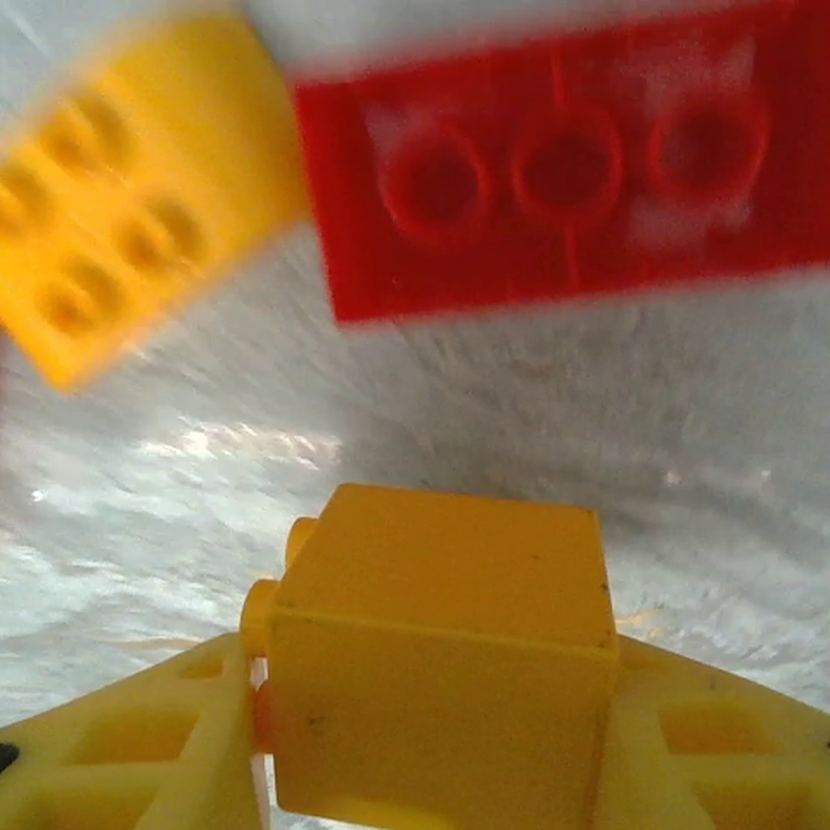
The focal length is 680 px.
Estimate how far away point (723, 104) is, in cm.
7.7
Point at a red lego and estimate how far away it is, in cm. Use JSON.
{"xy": [671, 151], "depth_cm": 8.2}
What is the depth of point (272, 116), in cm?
9.5
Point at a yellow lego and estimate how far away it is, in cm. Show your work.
Pixel: (153, 177)
Endpoints: (61, 92), (207, 285)
Size in the image = √((207 − 61)² + (285 − 92)²) = 242 px
Real size ≈ 3.2 cm
Depth = focal length × real size / size in the image = 680 × 3.2 / 242 = 9.0 cm
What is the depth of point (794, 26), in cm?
7.4
